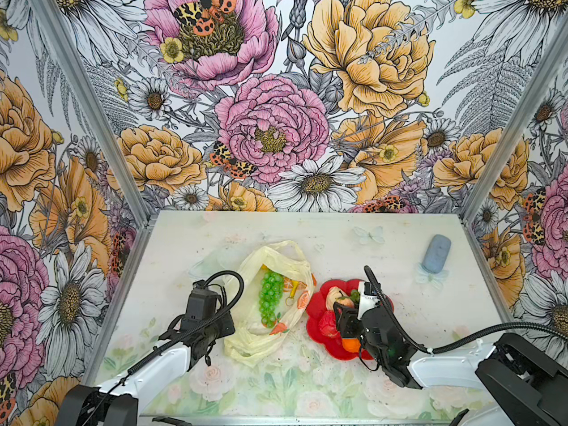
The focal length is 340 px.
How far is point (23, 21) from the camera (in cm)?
71.6
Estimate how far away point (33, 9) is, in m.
0.743
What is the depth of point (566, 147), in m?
0.831
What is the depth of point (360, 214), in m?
1.281
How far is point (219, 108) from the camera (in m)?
0.967
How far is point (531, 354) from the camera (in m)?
0.488
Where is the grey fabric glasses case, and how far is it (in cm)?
(435, 258), 108.7 cm
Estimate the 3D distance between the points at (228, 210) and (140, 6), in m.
0.645
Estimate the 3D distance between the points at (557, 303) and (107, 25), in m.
1.301
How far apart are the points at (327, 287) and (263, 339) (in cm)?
24.5
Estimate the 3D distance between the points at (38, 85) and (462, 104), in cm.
106.8
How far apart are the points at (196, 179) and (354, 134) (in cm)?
53.9
